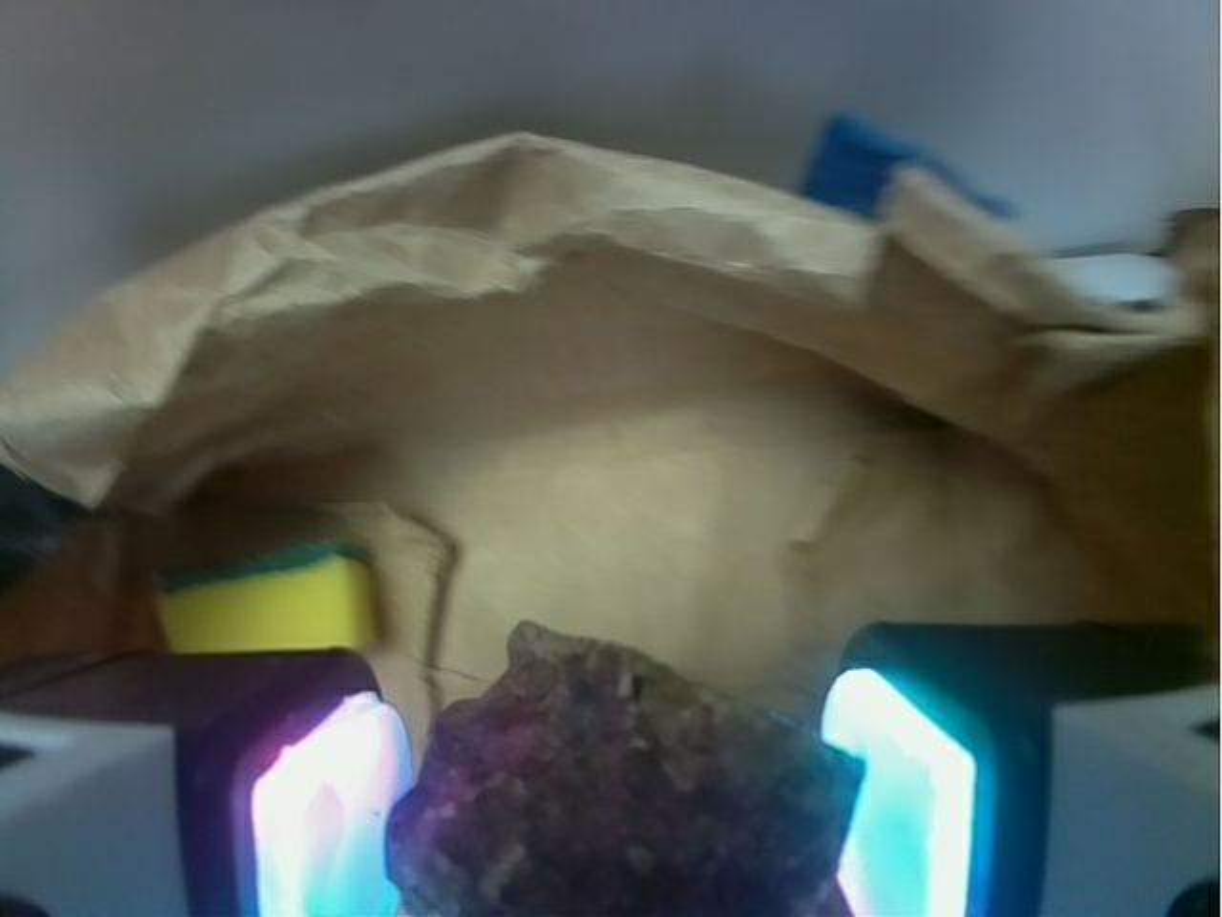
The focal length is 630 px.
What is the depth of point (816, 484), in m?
0.173
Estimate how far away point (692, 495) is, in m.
0.178
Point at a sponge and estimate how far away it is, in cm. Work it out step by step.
Pixel: (298, 597)
Edge pixels: (161, 601), (371, 595)
Apparent size = sqrt((371 - 161)^2 + (601 - 595)^2) = 210 px
Real size: about 5.6 cm
Distance from the camera = focal length * real size / apparent size = 630 * 5.6 / 210 = 16.8 cm
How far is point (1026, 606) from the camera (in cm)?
14.3
